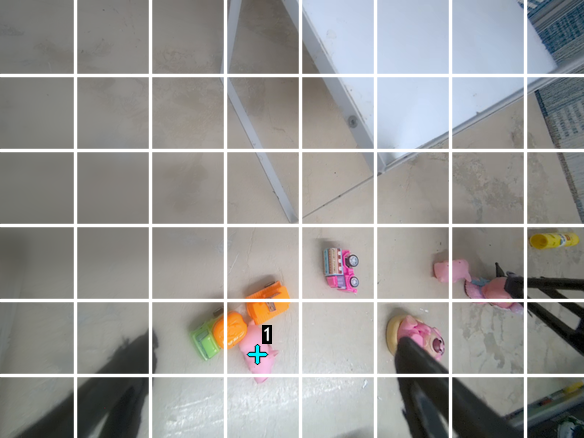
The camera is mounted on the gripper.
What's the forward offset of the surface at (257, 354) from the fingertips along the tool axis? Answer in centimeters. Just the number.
9.0

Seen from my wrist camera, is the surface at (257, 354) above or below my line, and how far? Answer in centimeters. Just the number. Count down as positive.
+13.0

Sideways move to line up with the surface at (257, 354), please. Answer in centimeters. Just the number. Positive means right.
-1.5

